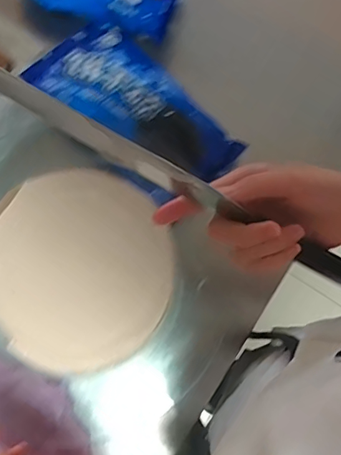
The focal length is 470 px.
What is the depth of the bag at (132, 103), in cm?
56.4
